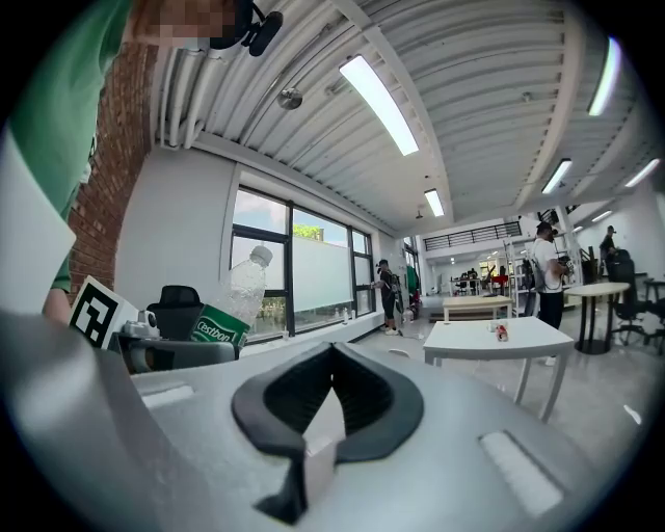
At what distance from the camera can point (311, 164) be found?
2031mm

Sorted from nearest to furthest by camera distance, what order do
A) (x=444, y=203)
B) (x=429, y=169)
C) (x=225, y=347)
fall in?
1. (x=225, y=347)
2. (x=429, y=169)
3. (x=444, y=203)

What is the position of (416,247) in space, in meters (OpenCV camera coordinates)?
(3.115, -0.689, 5.499)

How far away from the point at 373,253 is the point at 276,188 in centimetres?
295.8

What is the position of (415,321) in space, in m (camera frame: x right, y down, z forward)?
(2.196, 1.502, 3.822)

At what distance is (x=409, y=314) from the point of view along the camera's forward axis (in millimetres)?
3336

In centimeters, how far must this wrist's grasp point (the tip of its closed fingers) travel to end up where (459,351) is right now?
87.0

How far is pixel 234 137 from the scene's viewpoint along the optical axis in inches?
54.12

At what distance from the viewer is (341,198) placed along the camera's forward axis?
113.17 inches

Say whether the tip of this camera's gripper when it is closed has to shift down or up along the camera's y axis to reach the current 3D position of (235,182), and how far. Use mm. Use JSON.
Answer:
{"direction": "up", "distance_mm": 1052}

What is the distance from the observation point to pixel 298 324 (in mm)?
2387

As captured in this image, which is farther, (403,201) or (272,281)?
(403,201)

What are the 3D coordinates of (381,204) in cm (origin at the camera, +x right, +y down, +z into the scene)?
(106.0, -136.4, 323.6)

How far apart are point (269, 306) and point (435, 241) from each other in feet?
18.517

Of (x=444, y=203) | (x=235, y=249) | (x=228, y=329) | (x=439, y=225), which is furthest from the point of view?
(x=439, y=225)

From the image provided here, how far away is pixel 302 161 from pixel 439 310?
15.750 feet

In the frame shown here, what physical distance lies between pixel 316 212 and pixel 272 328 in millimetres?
2170

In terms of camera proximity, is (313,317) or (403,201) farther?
(403,201)

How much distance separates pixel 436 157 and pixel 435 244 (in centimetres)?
420.6

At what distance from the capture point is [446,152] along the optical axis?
162.7cm

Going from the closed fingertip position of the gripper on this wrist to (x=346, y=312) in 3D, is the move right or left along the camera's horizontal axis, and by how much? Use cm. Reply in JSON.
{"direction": "right", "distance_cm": 27.2}

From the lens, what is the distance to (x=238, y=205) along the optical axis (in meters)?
1.869

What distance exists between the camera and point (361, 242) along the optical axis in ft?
13.355

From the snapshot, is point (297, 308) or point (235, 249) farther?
point (297, 308)

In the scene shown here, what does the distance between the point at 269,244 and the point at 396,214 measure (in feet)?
10.426

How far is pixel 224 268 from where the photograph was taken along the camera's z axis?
1.433 meters

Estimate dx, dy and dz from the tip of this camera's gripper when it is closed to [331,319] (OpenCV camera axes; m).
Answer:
(-0.027, 0.992, 2.852)
